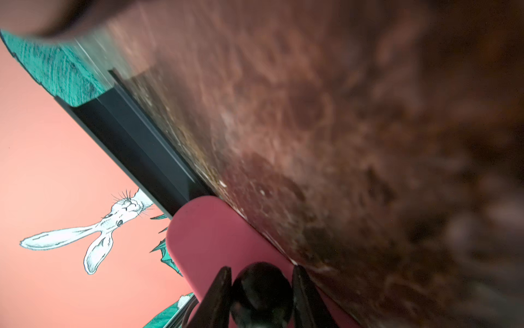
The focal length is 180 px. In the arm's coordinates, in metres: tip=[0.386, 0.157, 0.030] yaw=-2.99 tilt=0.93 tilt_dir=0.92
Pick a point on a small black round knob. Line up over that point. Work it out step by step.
Small black round knob: at (261, 292)
Spot straight below the gripper: (282, 246)
Offset right in the image ≈ 0.005 m, ignoring height (the point only appears left of the landing spot because of the viewpoint)
Offset up in the image ≈ 0.015 m, ignoring height (the point only appears below the landing spot because of the viewpoint)
Image right, in the arm's axes = (cos(yaw), sin(yaw)) = (cos(-2.99), sin(-2.99)) = (-0.989, -0.151)
Image up, in the arm's axes = (-sin(yaw), cos(yaw)) = (0.151, -0.989)
Move = offset right × image right + offset up × image up = 0.005 × (-0.989, -0.151) + 0.015 × (0.151, -0.989) = (-0.003, -0.016) m
Goal = tip + move = (0.386, 0.157) + (-0.003, -0.016) = (0.383, 0.141) m
Distance to move = √((-0.003)² + (-0.016)²) = 0.016 m
Already lined up (within 0.02 m)? 0.016 < 0.02, so yes
